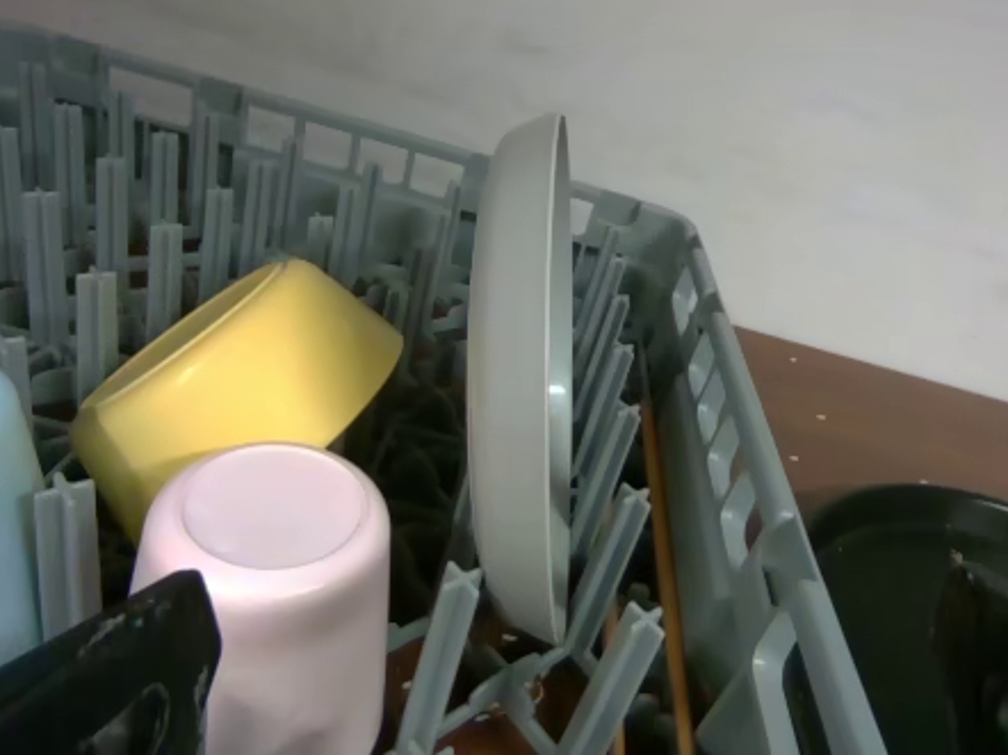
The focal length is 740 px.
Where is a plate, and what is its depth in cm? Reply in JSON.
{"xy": [521, 302], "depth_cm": 20.1}
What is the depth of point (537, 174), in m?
0.225
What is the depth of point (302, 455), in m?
0.204
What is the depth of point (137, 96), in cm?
52.1
